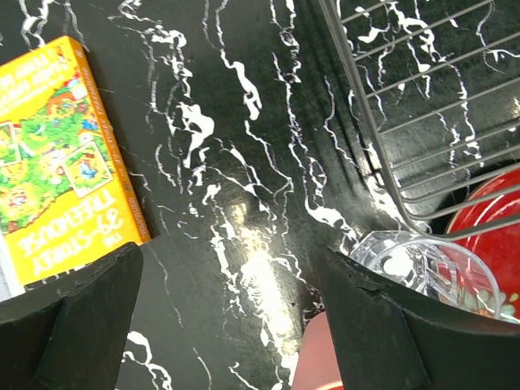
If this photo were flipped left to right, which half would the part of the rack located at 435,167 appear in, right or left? Left.
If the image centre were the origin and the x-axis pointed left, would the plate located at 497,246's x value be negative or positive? Negative.
